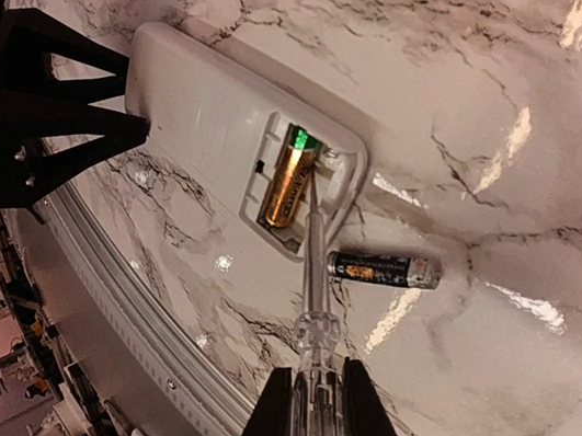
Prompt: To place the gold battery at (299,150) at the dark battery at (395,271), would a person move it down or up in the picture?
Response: down

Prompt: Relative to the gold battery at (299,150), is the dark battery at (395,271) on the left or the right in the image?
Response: right

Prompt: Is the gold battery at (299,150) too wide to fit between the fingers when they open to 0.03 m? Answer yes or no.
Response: no

